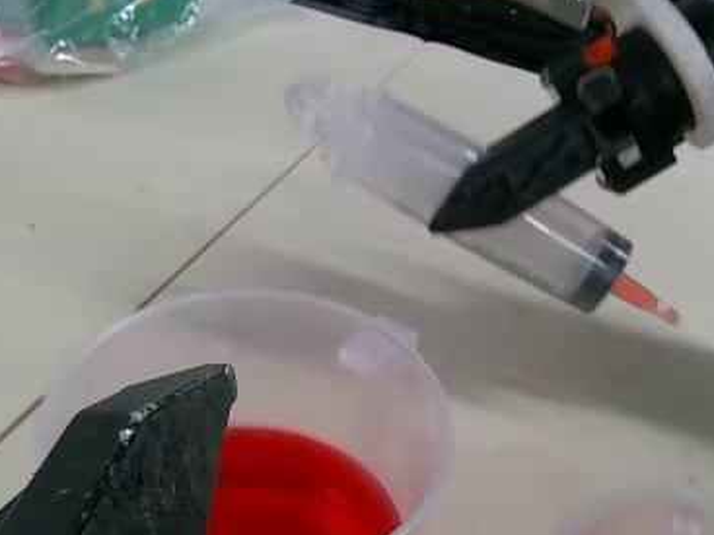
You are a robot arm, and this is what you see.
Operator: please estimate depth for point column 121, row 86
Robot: 527 mm
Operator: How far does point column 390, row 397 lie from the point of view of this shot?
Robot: 216 mm
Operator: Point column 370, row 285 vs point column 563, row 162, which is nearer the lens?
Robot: point column 563, row 162
